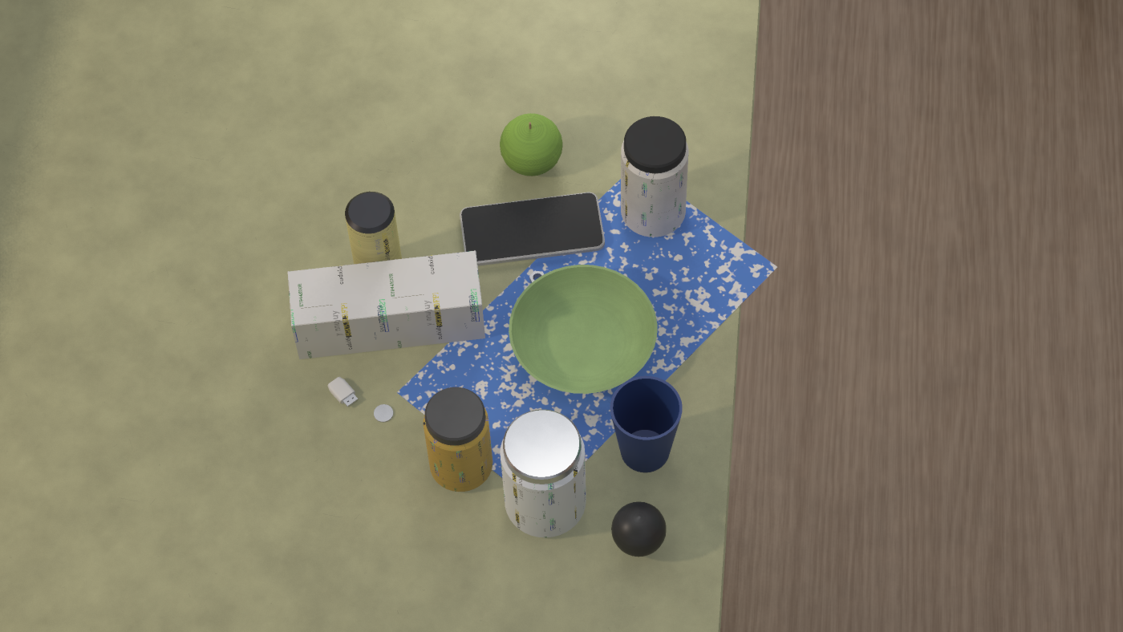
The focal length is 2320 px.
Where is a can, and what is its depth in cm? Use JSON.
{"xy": [372, 228], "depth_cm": 246.5}
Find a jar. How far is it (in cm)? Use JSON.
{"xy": [458, 439], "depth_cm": 235.2}
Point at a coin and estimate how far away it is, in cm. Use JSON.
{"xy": [383, 413], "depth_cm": 250.2}
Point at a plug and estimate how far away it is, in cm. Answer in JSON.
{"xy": [342, 391], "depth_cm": 250.8}
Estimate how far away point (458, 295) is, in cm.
248.9
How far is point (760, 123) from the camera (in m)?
3.589
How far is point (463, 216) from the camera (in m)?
2.618
